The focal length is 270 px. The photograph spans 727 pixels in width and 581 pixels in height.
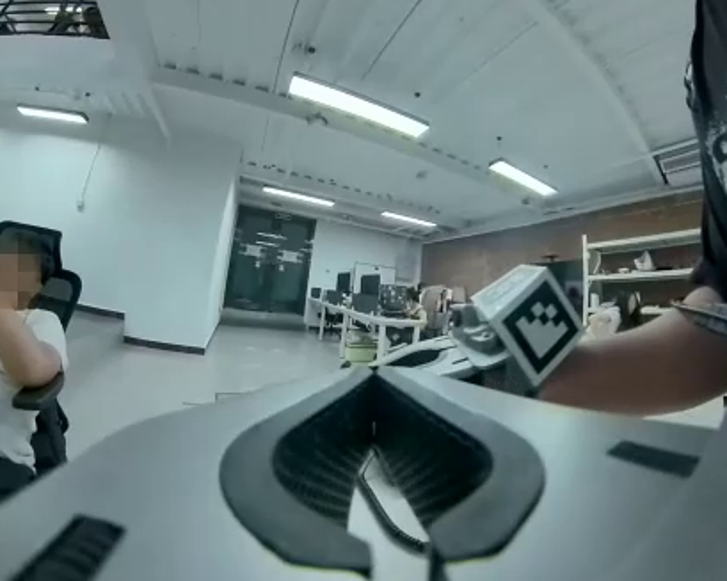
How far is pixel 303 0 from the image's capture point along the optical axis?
1.108 meters

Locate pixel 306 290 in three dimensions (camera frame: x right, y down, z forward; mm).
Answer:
(-1061, 14, 4985)

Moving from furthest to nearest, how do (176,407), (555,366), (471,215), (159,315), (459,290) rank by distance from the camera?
(459,290), (471,215), (159,315), (176,407), (555,366)

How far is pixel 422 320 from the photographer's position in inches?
133.86

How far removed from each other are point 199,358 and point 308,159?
3.082 m

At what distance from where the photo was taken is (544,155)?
8.640 feet

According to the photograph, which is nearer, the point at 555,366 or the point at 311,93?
the point at 555,366

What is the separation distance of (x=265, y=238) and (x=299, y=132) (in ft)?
7.589

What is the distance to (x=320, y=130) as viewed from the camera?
9.127 ft

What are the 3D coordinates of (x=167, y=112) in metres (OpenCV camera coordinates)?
(-2.457, -2.055, 2.393)

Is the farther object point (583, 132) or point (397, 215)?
point (397, 215)

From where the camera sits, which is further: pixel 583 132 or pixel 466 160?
pixel 466 160

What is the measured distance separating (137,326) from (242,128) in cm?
283.4

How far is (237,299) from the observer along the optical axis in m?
4.684

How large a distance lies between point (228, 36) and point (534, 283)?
8.566ft

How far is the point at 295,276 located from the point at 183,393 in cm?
300.8

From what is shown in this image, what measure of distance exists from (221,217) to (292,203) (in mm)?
1562

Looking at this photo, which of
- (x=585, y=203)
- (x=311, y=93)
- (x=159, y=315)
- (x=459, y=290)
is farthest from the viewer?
(x=459, y=290)

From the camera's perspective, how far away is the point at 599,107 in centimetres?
160.9

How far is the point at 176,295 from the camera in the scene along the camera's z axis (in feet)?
9.958

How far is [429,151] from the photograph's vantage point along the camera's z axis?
2.924m

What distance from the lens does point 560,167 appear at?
2844mm

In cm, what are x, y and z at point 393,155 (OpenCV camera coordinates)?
(36.1, -160.9, 290.4)
